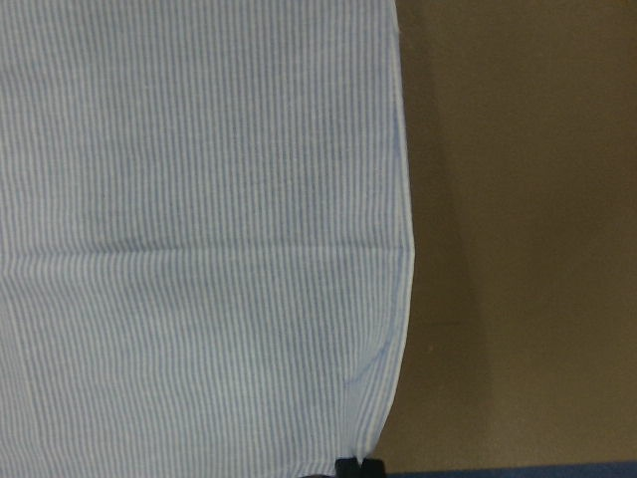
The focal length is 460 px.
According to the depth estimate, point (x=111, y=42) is 0.167 meters from the camera.
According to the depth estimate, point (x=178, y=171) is 0.170 meters from the camera.
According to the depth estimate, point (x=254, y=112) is 0.166 meters from the camera.
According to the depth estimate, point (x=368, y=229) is 0.169 meters from the camera.
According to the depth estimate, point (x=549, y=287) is 0.170 meters from the camera.
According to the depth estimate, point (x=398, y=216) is 0.168 meters from the camera.
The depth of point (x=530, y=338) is 0.172 meters.
